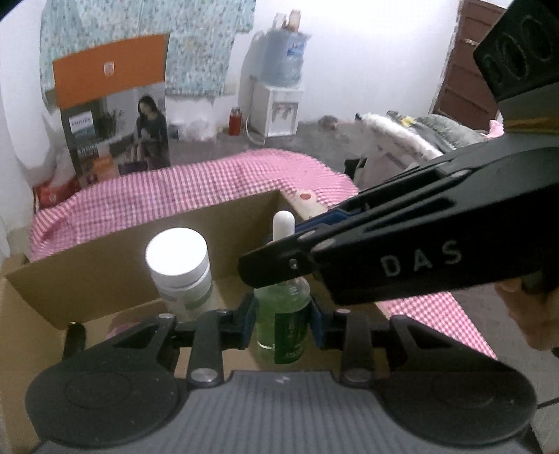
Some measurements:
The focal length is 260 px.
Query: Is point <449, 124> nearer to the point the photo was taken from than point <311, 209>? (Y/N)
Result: N
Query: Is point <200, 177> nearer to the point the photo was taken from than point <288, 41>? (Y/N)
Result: Y
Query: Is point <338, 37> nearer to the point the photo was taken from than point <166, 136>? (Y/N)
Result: N
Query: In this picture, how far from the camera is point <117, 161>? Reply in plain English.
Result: Depth: 902 millimetres.
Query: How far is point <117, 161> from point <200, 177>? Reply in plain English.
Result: 761 millimetres or so.
